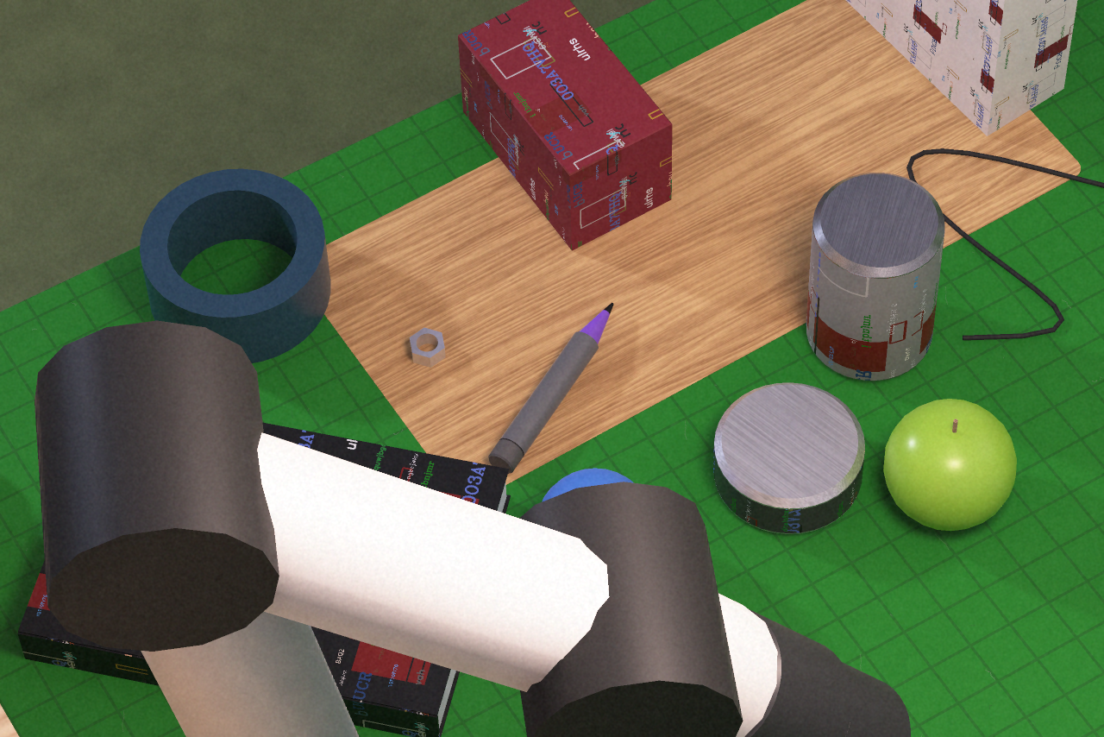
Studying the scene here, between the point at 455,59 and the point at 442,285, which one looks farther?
the point at 455,59

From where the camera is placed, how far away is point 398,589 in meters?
1.365

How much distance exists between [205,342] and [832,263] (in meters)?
0.666

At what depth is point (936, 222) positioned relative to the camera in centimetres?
194.9

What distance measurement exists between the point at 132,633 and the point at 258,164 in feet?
6.385

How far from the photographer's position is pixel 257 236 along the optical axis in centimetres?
208.7

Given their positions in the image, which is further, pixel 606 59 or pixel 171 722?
pixel 606 59

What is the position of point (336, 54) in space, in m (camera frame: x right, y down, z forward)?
(-0.207, -0.301, 3.338)

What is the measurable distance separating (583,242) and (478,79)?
0.117m

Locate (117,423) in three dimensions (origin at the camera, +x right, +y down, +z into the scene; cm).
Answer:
(-16.4, 2.1, 131.5)

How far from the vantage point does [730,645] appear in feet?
4.773

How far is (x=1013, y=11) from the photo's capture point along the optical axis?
80.06 inches

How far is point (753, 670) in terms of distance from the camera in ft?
4.811

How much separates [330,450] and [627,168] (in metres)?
0.249

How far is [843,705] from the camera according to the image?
1521mm

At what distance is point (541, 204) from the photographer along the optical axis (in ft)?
6.857

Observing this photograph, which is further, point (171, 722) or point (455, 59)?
point (455, 59)
